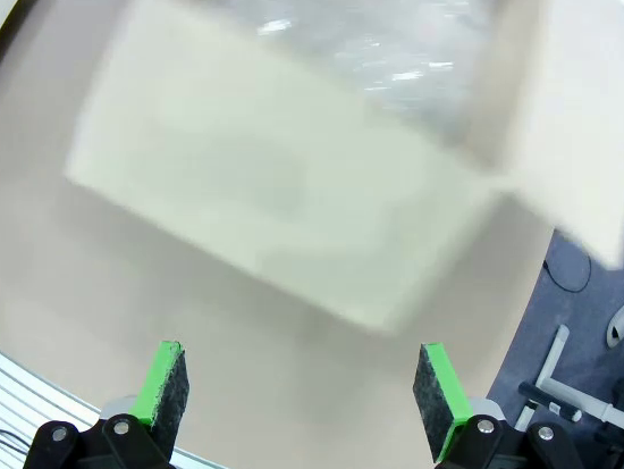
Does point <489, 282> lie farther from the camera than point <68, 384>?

Yes

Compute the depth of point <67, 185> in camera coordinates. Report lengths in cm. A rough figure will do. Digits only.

40

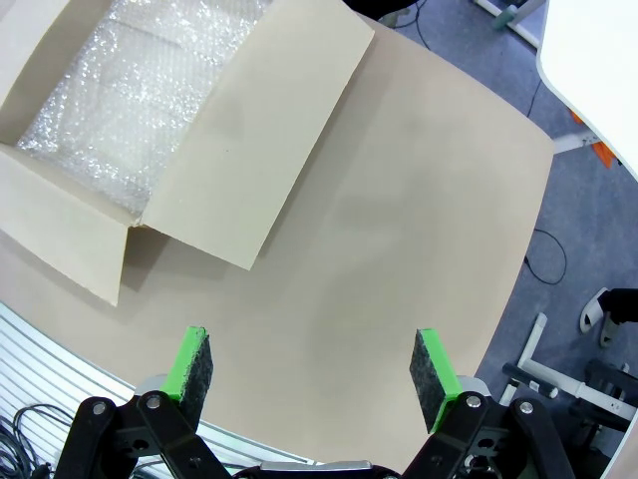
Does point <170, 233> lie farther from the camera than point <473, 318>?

No

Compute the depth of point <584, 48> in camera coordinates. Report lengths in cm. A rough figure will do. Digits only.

53

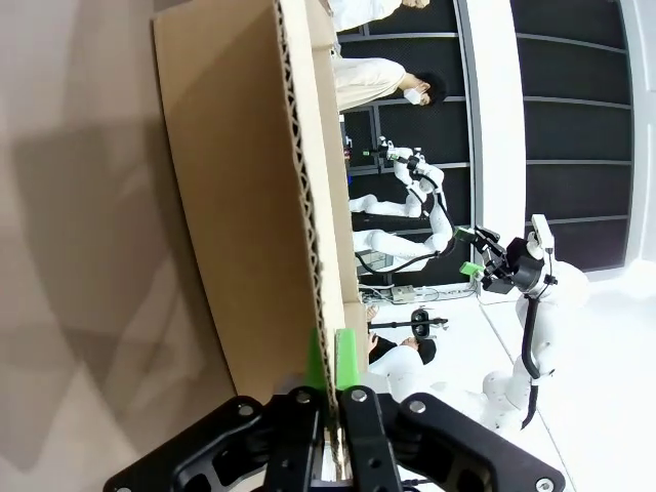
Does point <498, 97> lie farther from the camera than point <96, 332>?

Yes

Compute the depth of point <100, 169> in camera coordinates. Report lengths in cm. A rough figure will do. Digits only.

14

